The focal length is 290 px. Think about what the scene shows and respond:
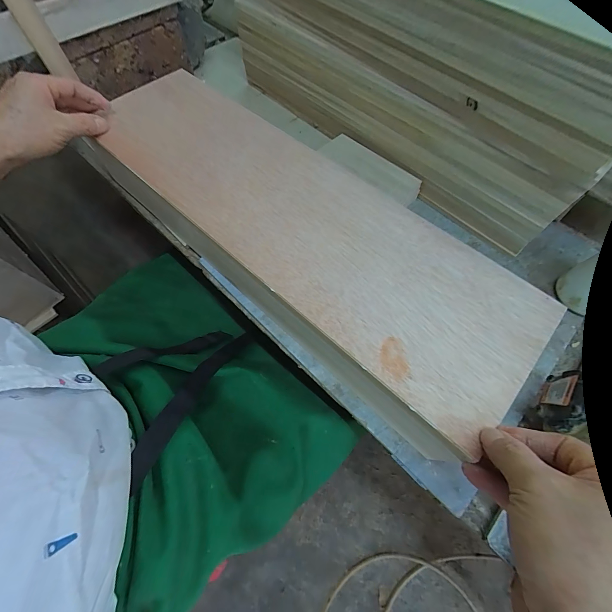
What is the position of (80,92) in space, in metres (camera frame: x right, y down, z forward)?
(-0.258, -0.245, 0.336)

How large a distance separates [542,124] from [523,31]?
0.08m

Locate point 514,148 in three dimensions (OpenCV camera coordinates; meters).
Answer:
(0.219, -0.166, 0.307)

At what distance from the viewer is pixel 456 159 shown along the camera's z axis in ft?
1.19

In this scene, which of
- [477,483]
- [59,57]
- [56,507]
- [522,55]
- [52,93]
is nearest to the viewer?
[56,507]

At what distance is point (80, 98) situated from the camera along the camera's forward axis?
33.8 centimetres

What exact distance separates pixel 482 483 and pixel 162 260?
1.807ft

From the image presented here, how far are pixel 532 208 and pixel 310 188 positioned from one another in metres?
0.26

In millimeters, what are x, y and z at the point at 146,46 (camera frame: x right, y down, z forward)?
(-250, -407, 459)

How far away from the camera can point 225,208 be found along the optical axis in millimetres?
306

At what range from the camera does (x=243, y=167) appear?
1.094 feet

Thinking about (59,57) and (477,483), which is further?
(59,57)

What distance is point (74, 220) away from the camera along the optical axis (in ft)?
4.16

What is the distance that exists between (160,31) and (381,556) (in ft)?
3.97

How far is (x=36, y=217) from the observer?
124.8 centimetres

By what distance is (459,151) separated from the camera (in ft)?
1.16

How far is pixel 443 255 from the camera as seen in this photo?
0.28 meters

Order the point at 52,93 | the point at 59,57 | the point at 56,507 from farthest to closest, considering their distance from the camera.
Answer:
1. the point at 59,57
2. the point at 52,93
3. the point at 56,507

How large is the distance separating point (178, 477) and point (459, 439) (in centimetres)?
26.3

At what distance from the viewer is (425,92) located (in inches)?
13.23

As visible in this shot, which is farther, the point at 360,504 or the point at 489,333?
the point at 360,504

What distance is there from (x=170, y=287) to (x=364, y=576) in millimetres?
862

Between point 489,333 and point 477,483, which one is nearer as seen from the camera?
point 477,483
